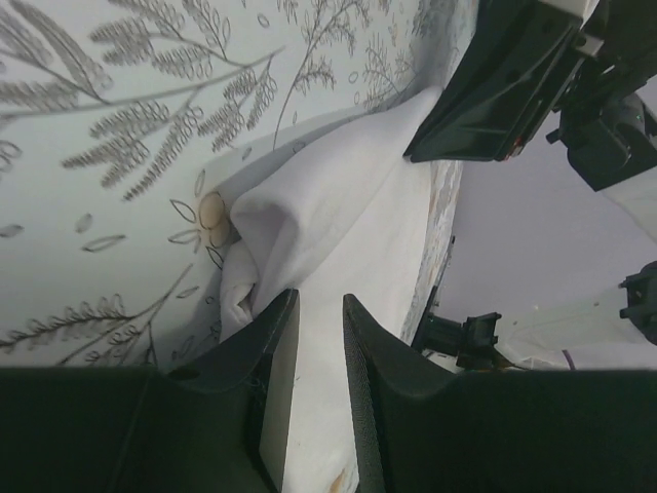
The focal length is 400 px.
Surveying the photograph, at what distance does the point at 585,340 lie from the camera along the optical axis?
0.531 meters

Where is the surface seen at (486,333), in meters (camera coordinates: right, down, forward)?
(0.270, 0.135, 0.654)

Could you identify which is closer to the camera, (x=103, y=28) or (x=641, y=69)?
(x=103, y=28)

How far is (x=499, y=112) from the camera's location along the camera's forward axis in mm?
276

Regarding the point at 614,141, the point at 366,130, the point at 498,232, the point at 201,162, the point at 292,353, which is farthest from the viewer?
the point at 498,232

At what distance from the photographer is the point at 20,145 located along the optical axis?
6.3cm

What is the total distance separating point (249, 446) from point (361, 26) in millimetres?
173

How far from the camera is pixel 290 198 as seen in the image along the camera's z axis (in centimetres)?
12.2

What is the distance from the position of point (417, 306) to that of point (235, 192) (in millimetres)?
496

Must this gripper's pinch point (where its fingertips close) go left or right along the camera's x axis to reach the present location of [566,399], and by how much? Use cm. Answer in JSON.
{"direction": "right", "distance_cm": 2.1}

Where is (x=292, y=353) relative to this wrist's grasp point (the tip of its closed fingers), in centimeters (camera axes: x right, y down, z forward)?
(-0.7, 1.4, -2.4)

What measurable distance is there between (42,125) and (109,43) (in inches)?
0.78

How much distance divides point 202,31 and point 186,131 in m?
0.023

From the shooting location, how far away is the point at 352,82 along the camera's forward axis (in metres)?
0.179

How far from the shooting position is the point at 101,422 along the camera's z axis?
0.100ft

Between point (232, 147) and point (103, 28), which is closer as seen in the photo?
point (103, 28)

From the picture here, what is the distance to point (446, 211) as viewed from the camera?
654mm

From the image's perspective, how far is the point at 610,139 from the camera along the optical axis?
325 mm

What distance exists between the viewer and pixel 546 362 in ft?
2.084

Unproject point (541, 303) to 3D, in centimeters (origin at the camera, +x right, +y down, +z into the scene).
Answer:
(50.8, 12.2, 91.9)

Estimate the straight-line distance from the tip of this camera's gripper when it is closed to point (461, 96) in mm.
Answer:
193

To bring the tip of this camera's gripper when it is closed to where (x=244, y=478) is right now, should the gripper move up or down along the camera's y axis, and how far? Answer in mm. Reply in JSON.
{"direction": "down", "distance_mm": 19}

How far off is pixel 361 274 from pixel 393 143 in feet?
0.243

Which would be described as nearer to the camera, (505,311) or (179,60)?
(179,60)

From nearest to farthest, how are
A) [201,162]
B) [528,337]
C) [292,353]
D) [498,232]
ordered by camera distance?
[201,162] → [292,353] → [528,337] → [498,232]

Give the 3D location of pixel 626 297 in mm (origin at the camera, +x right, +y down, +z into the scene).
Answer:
(377, 58, 489)

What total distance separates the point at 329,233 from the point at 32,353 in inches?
3.91
